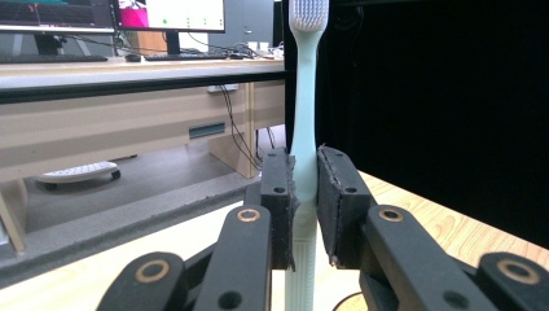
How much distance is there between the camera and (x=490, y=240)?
15.65 inches

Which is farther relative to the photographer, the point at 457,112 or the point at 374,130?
the point at 374,130

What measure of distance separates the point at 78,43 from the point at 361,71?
4.907ft

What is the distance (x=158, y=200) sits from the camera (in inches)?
62.35

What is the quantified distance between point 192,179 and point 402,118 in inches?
50.33

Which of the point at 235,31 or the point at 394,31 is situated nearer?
the point at 394,31

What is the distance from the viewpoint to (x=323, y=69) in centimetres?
153.5

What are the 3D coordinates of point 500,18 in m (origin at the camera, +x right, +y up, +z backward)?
(0.722, 0.438, -0.892)

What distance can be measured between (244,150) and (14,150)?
1.079m

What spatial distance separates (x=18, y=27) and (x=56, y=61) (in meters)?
0.224

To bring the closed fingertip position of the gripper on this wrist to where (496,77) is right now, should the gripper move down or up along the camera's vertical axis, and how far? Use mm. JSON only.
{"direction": "up", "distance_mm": 270}

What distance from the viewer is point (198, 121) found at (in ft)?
4.943

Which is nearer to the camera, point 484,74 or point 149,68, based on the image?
point 484,74

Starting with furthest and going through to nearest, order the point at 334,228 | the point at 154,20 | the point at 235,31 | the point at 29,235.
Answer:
the point at 235,31
the point at 154,20
the point at 29,235
the point at 334,228

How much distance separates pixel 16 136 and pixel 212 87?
833 millimetres

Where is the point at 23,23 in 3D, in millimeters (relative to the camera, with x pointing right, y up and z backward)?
(-1143, 600, -1275)

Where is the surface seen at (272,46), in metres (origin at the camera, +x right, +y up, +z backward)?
(-0.017, 0.832, -2.130)

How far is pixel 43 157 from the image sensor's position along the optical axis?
1.153 meters

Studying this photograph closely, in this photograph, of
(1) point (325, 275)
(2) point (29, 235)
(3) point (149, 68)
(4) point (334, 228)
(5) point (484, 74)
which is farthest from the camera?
(2) point (29, 235)

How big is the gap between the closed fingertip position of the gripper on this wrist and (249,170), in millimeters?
1713

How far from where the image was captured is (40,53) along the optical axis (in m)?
1.406

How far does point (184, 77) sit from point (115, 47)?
0.747 metres

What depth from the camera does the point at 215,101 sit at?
4.995 feet

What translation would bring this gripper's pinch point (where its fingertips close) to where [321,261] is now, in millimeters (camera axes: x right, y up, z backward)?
(50, -127, -243)

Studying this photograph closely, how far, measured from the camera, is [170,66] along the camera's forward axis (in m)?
1.221

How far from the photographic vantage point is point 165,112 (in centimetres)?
138.4

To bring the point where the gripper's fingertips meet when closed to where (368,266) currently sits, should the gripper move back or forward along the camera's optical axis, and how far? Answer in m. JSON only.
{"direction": "back", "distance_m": 0.038}
